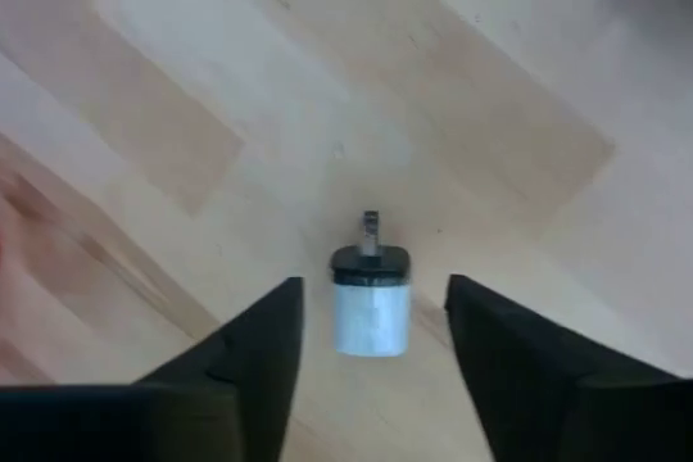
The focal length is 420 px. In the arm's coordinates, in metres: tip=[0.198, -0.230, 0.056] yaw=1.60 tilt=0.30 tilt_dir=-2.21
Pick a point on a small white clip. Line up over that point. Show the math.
Small white clip: at (370, 306)
Going straight down, the gripper lands at: (404, 262)
Offset right in the image ≈ -0.010 m
Offset up in the image ≈ -0.014 m
Image right, in the arm's axes = (cos(yaw), sin(yaw)) = (cos(1.60), sin(1.60)) = (-0.029, 1.000)
Image up, in the arm's axes = (-sin(yaw), cos(yaw)) = (-1.000, -0.029)
Move = offset right · image right + offset up · image up = -0.010 · (-0.029, 1.000) + (-0.014) · (-1.000, -0.029) = (0.014, -0.010) m
New position = tip + move = (0.198, -0.230) + (0.014, -0.010) = (0.212, -0.240) m
Distance to move = √(0.014² + (-0.010)²) = 0.017 m
Lined up before the move (within 0.02 m)? 0.017 < 0.02, so yes
